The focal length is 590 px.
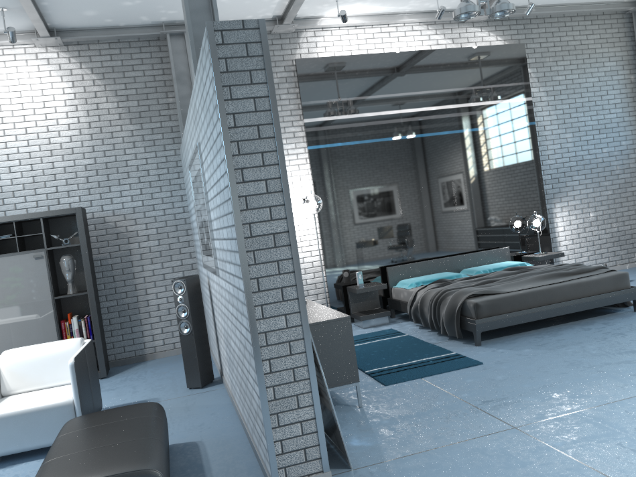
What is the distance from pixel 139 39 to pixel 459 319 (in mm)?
5037

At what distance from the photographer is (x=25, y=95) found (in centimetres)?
695

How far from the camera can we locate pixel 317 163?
7.69 meters

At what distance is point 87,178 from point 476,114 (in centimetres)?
521

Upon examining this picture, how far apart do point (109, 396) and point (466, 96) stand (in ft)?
19.4

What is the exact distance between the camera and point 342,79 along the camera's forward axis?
306 inches

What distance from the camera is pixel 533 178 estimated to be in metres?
8.50

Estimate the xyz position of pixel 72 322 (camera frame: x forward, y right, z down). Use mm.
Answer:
(6563, -2707, 925)

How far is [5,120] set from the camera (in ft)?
22.6

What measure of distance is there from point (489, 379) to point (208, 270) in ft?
8.23

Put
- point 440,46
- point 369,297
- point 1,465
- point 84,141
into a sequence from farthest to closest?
point 440,46 → point 369,297 → point 84,141 → point 1,465

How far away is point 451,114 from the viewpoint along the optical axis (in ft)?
26.8

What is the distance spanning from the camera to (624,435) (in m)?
3.28

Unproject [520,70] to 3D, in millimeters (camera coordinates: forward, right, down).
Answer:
(8458, 2893, -2409)

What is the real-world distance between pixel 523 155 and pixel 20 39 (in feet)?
21.8

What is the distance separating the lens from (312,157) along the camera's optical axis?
7674 millimetres

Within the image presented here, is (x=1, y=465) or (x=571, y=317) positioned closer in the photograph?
(x=1, y=465)

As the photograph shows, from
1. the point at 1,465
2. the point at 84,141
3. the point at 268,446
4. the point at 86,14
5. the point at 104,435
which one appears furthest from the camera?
the point at 84,141

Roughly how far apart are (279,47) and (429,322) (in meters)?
4.03

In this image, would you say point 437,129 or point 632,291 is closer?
point 632,291

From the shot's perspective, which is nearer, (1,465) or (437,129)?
(1,465)

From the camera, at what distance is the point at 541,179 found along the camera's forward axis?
28.0 ft

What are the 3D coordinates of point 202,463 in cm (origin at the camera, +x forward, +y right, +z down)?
(375, -72, 141)
